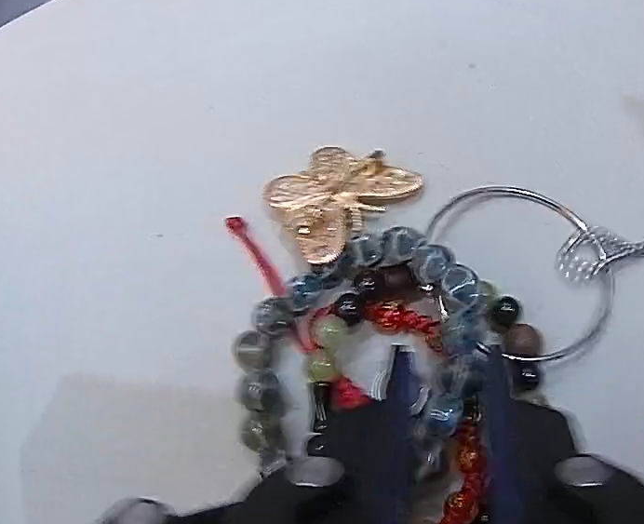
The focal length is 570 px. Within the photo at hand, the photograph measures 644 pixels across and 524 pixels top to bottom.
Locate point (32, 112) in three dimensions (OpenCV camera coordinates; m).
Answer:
(-0.107, -0.050, 0.183)

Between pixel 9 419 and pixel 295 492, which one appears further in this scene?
pixel 9 419

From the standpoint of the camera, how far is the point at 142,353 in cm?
14.5

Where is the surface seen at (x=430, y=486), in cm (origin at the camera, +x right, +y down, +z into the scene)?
(2.3, 5.1, 12.1)

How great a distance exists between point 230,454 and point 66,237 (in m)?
0.080

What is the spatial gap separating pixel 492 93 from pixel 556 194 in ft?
0.134

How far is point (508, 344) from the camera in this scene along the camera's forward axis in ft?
0.437

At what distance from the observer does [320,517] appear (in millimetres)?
78

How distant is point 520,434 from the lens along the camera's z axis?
3.42 inches

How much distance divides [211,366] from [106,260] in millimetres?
45

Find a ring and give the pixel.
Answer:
(529, 264)

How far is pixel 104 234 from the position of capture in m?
0.160

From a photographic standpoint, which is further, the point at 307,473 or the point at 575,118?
the point at 575,118

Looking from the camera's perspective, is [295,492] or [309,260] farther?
[309,260]

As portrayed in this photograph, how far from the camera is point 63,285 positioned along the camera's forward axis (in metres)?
0.154

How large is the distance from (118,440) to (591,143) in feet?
0.524

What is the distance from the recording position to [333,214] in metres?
0.155

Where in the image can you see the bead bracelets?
(364, 329)

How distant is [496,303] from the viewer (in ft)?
0.451
